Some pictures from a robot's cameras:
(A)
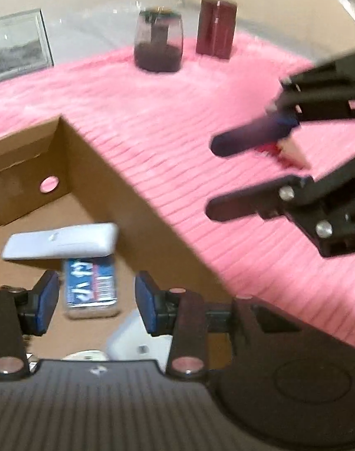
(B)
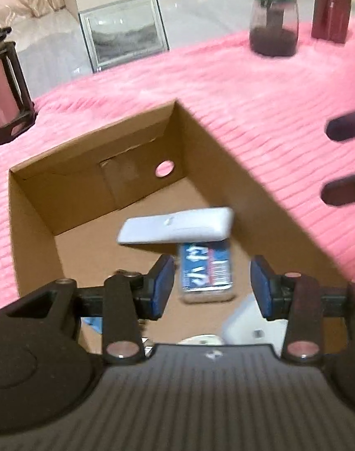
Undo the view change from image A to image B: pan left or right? right
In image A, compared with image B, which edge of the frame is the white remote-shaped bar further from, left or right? right
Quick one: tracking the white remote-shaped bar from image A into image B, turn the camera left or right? right
